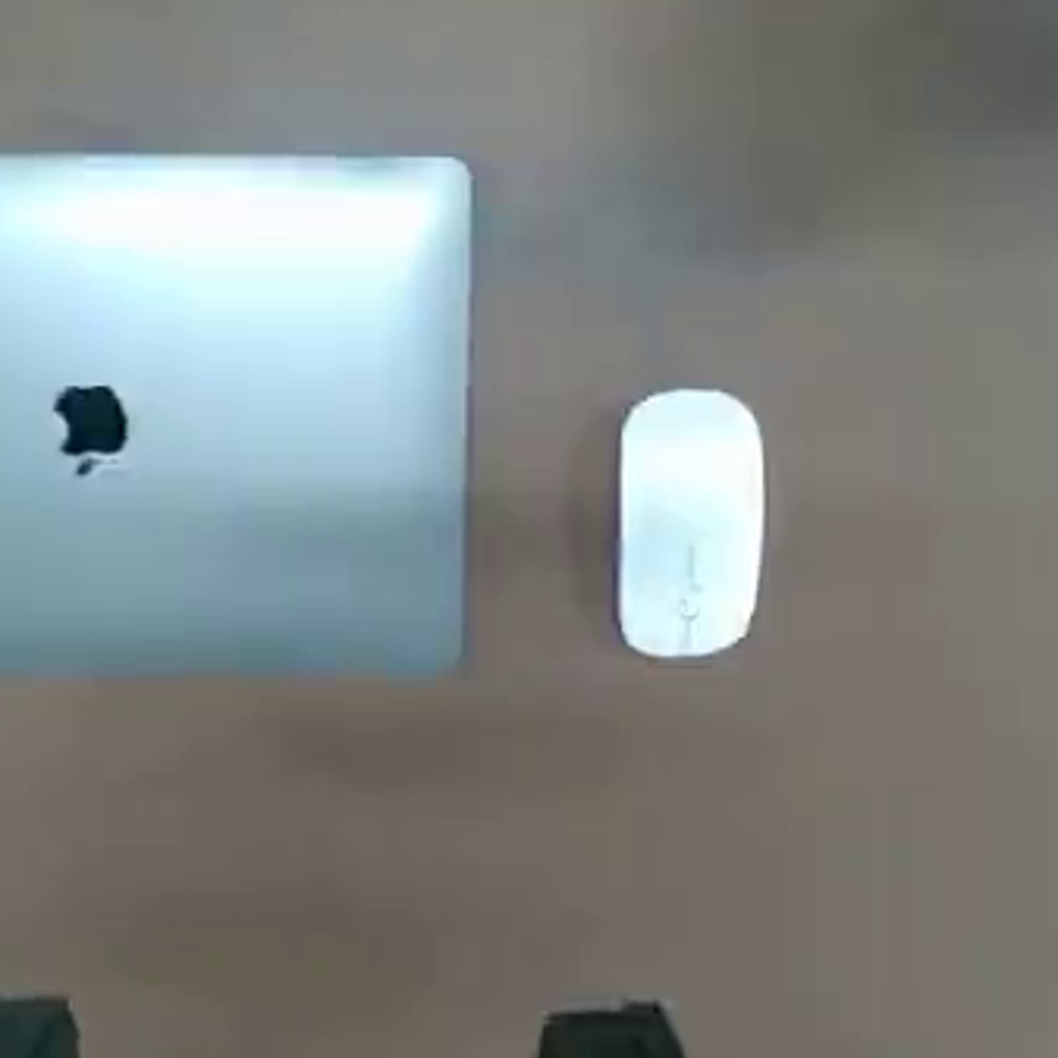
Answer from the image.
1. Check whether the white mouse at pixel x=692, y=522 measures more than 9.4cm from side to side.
no
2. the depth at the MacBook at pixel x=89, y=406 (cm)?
49.3cm
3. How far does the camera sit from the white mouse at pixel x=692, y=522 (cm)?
50.2cm
